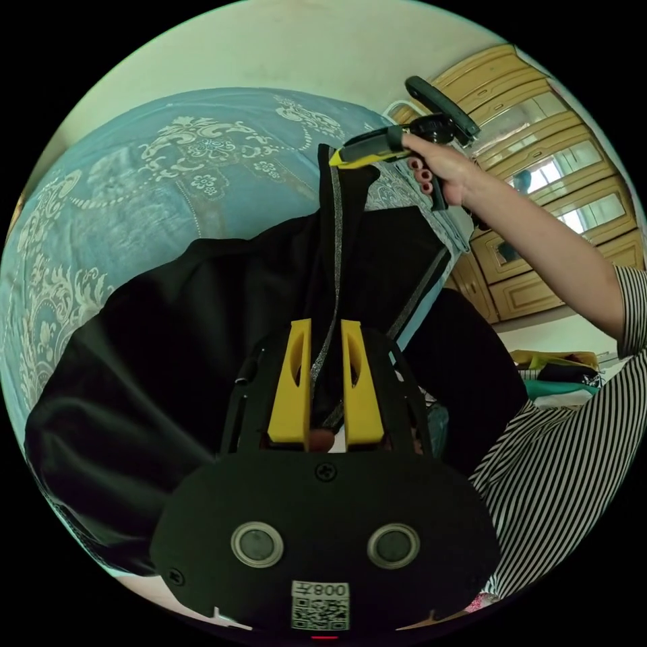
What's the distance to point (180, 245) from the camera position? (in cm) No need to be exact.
Roughly 18 centimetres from the viewpoint.
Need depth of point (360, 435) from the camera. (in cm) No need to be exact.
6 centimetres, roughly.
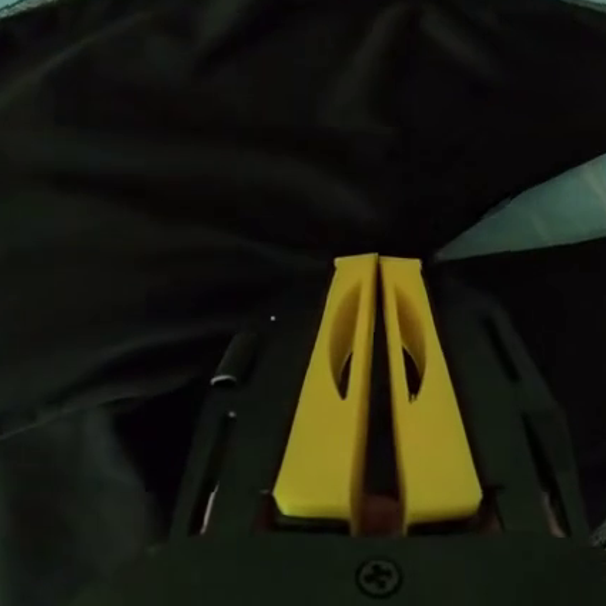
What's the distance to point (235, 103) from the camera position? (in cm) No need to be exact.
Roughly 21 centimetres from the viewpoint.
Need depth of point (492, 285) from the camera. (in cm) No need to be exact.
23 centimetres, roughly.
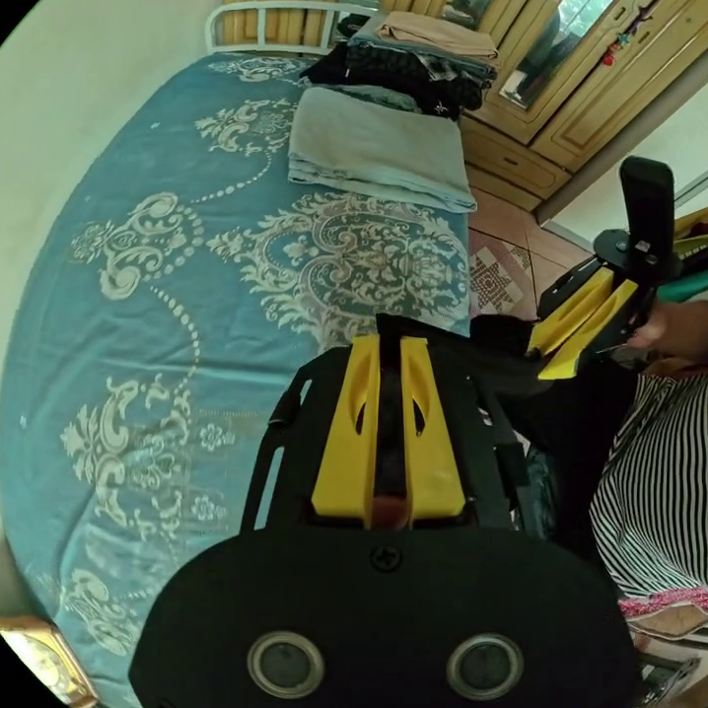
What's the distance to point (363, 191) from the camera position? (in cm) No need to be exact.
Roughly 51 centimetres from the viewpoint.
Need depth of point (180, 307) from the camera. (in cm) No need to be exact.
42 centimetres, roughly.
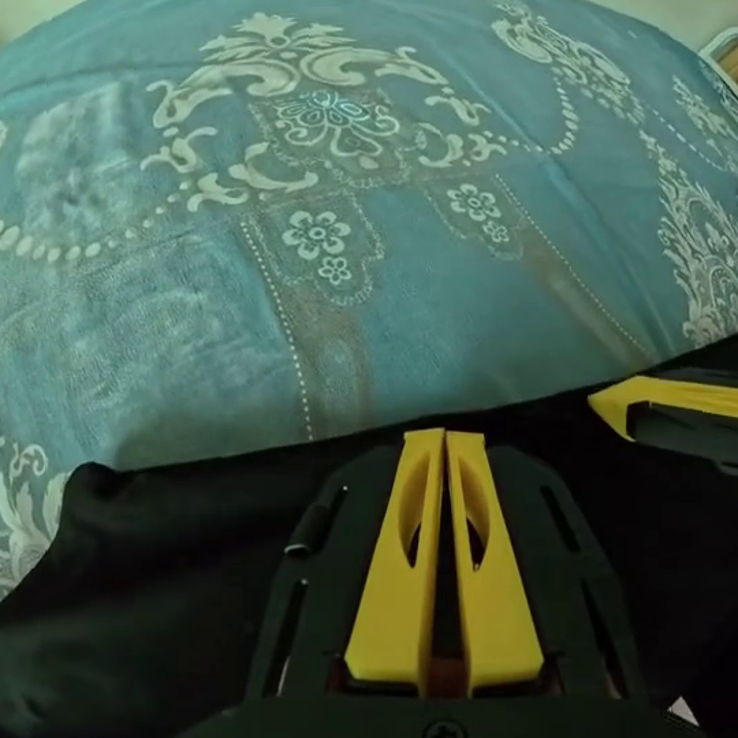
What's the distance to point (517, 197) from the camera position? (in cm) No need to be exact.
Roughly 27 centimetres from the viewpoint.
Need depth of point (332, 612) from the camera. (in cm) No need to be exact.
6 centimetres, roughly.
